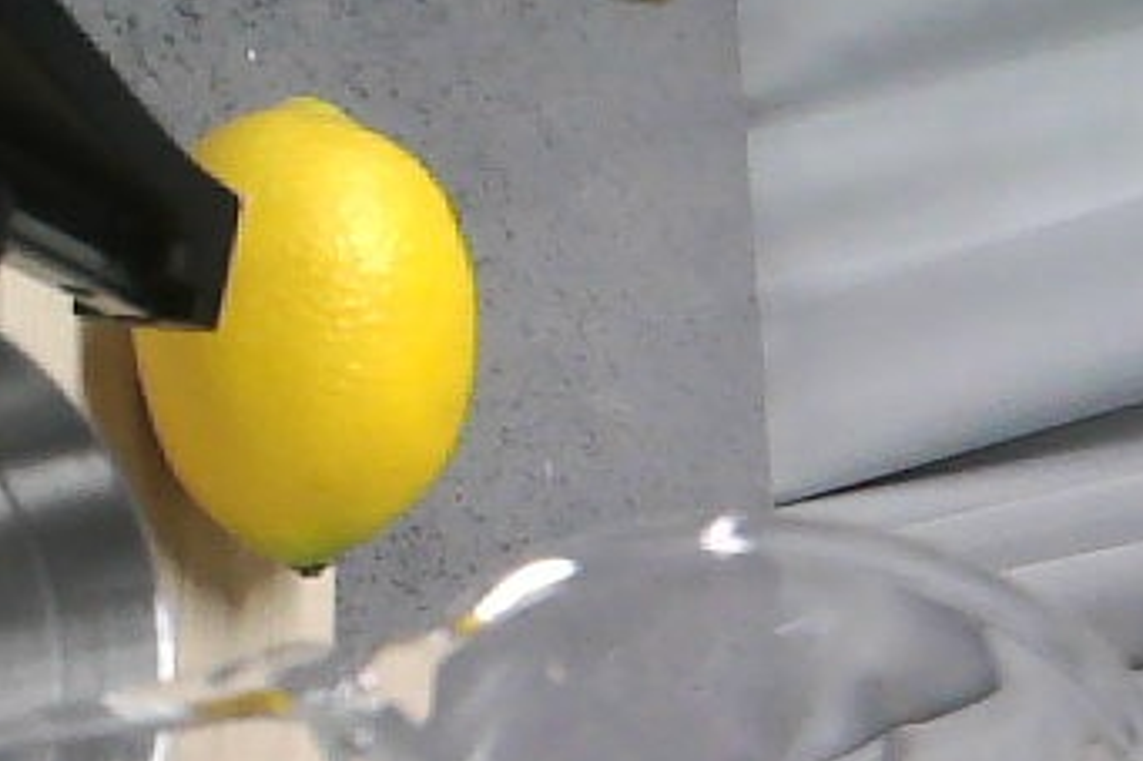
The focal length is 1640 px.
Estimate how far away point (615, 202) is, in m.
0.61
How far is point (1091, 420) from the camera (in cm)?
68.5
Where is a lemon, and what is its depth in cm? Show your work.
Position in the image: (313, 414)
Edges: (244, 542), (380, 135)
Size in the image = √((380 - 244)² + (542 - 135)²) = 429 px
Physical size ≈ 8.0 cm
Depth = focal length × physical size / size in the image = 1640 × 8.0 / 429 = 30.6 cm
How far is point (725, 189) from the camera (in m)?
0.73
